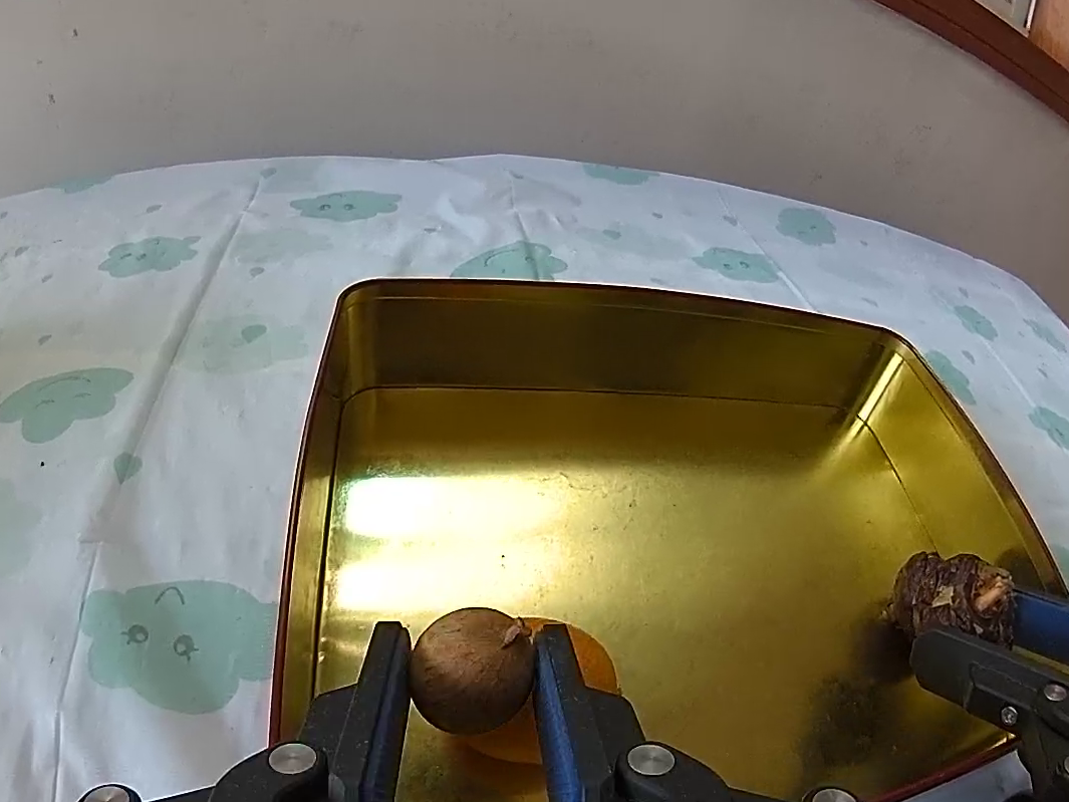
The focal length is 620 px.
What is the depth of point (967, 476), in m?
0.181
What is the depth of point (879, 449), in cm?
23.7
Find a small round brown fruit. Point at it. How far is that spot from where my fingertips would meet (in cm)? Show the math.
Where the fingertips would meet: at (468, 640), depth ≈ 13.1 cm
Small round brown fruit: at (473, 654), depth ≈ 10.9 cm
Ahead = object depth − fingertip depth = 10.9 − 13.1 = -2.2 cm
Right of the fingertips ≈ 0.1 cm
Down from the fingertips ≈ -0.3 cm
Total distance = √(ahead² + right² + down²) = √((-2.2)² + 0.1² + (-0.3)²) = 2.2 cm
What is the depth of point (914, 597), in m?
0.161
